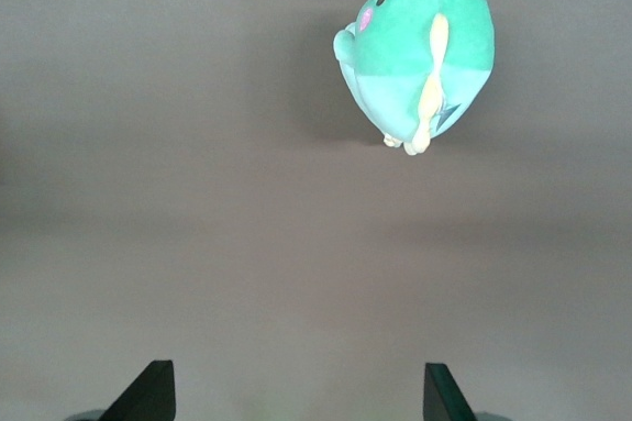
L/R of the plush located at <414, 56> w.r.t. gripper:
Right
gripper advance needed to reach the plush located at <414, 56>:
13.8 cm
